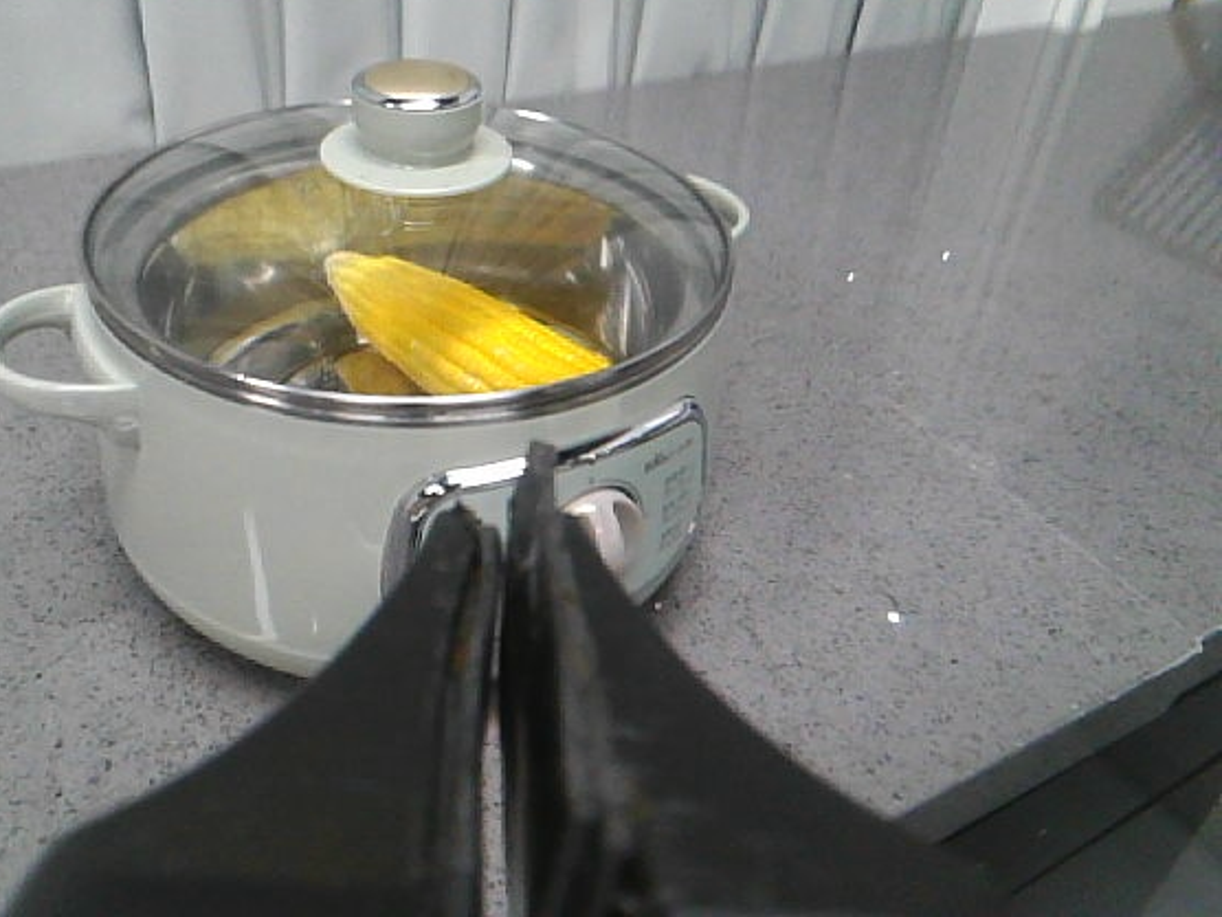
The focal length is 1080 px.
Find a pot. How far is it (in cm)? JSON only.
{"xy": [278, 489], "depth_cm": 33.2}
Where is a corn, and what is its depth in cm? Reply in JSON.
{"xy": [458, 339], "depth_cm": 40.8}
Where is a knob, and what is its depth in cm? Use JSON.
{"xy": [614, 520], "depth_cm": 34.2}
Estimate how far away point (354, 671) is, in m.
0.083
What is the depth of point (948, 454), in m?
0.537
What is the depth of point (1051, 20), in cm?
119.8
